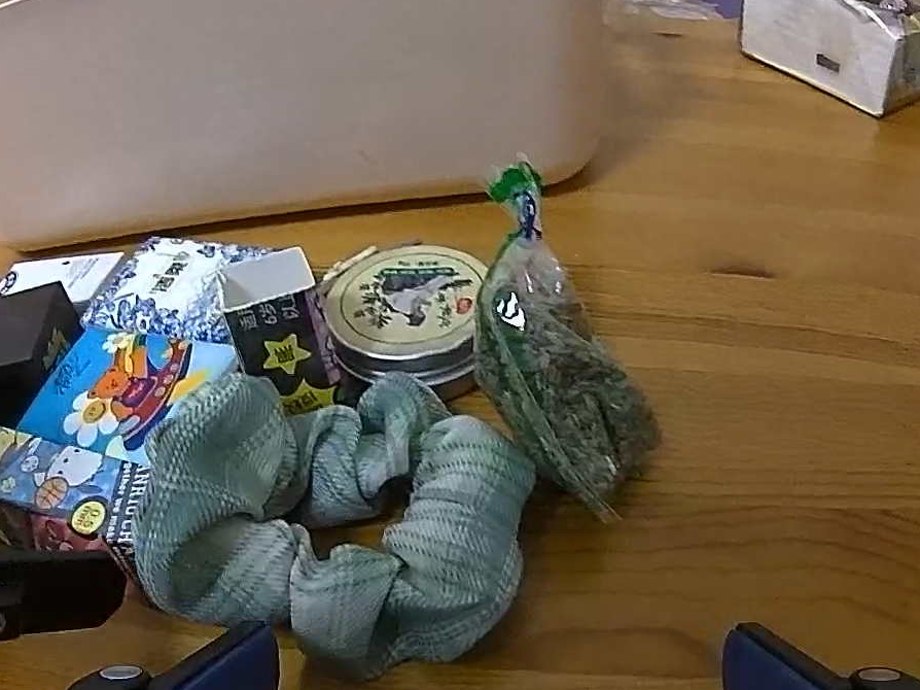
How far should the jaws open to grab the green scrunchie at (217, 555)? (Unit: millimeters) 78 millimeters
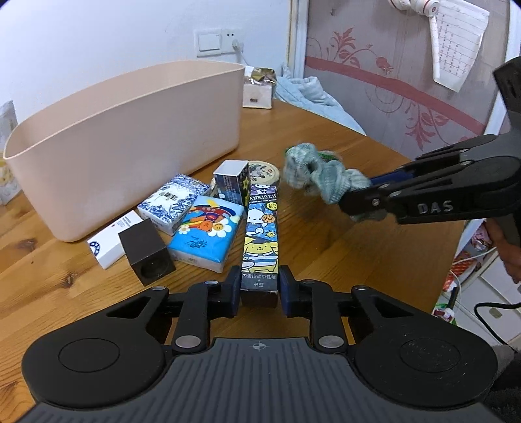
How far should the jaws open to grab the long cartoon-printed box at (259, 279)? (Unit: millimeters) 21 millimeters
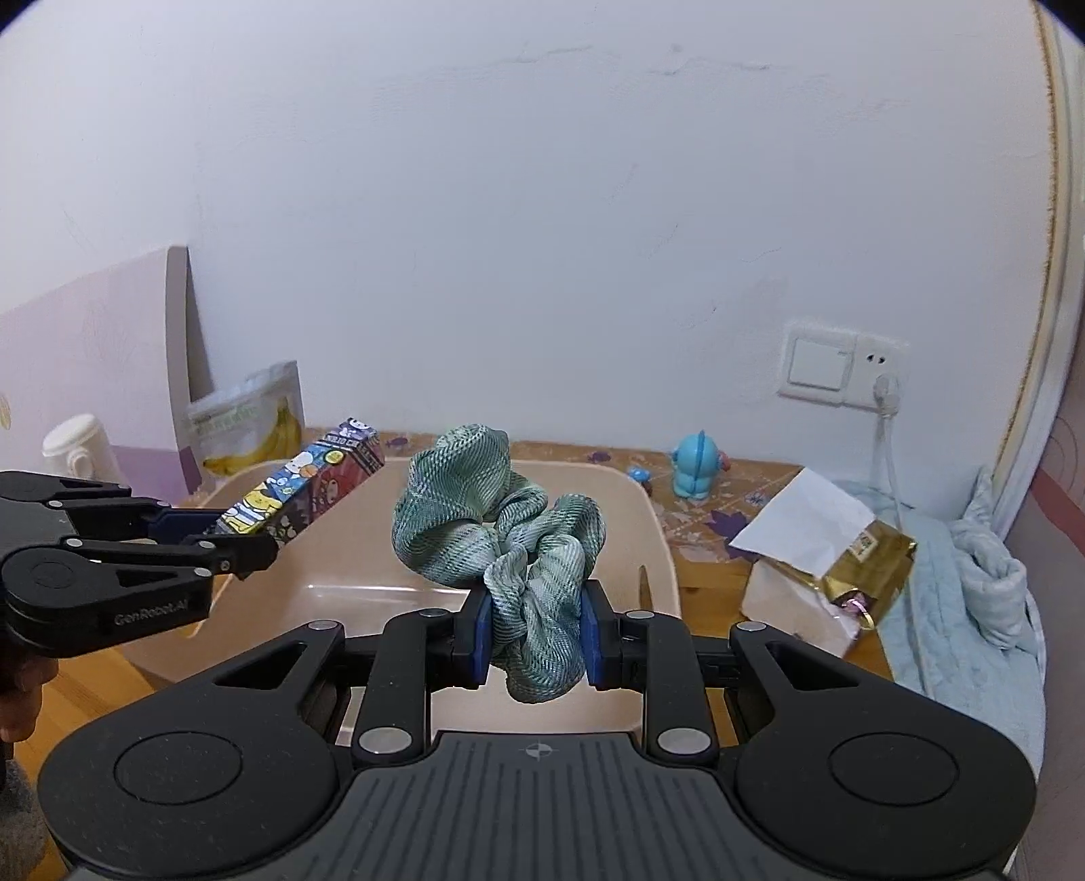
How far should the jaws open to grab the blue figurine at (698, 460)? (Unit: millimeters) 49 millimeters
